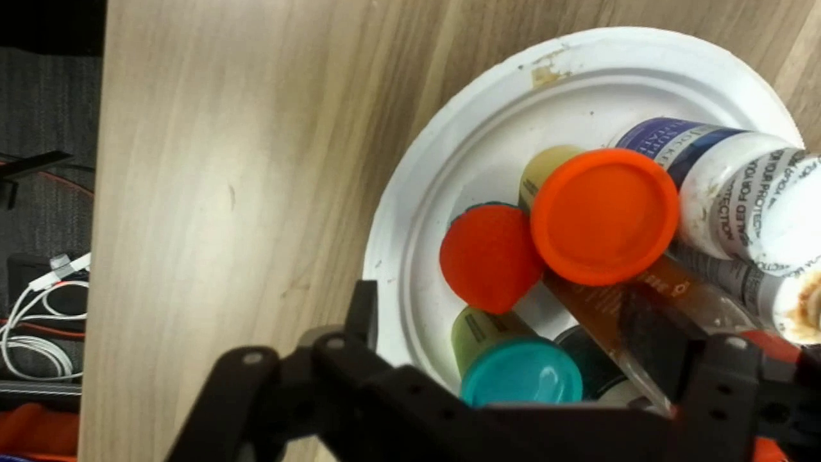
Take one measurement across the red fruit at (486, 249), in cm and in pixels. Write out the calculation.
Actual span ≈ 4.3 cm
Endpoints: (454, 219), (528, 289)
Span in the image = sqrt((528 - 454)^2 + (289 - 219)^2) = 102 px
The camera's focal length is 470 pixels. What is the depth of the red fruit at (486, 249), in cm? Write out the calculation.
Distance = focal length * actual span / span in the image = 470 * 4.3 / 102 = 19.8 cm
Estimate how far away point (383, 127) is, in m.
0.203
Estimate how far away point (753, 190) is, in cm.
14.2
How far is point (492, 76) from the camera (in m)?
0.182
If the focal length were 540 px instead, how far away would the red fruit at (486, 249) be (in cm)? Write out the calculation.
Distance = focal length * actual span / span in the image = 540 * 4.3 / 102 = 22.8 cm
